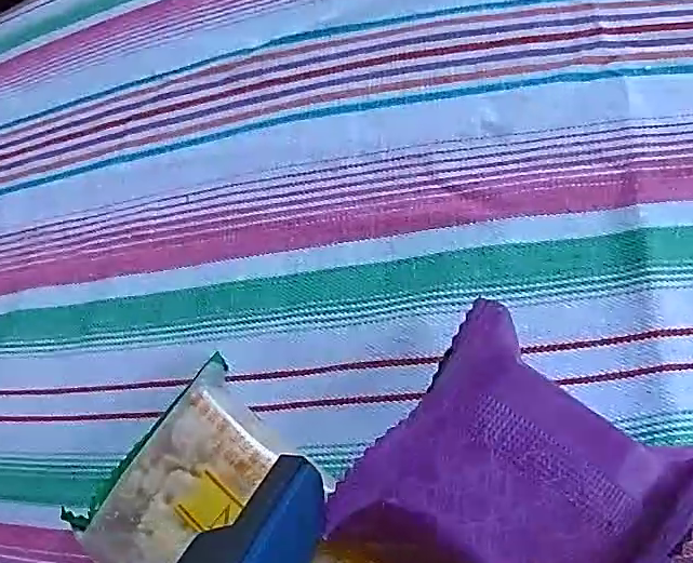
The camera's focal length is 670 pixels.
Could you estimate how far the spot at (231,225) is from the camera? 16.8 centimeters
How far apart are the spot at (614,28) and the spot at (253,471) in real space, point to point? 13.8 centimeters
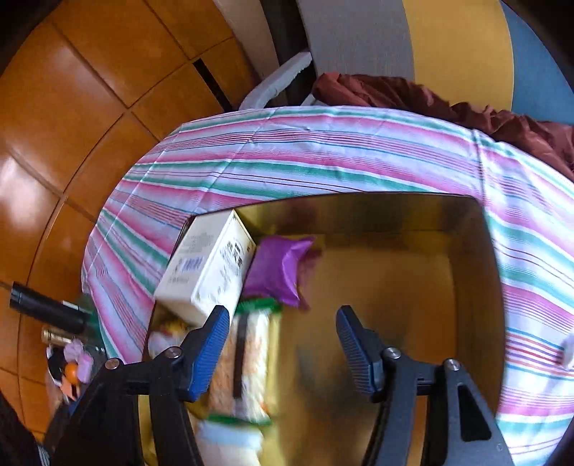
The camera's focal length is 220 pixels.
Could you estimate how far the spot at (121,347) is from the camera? 24.5 centimeters
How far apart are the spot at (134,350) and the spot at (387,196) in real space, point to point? 34.6 centimeters
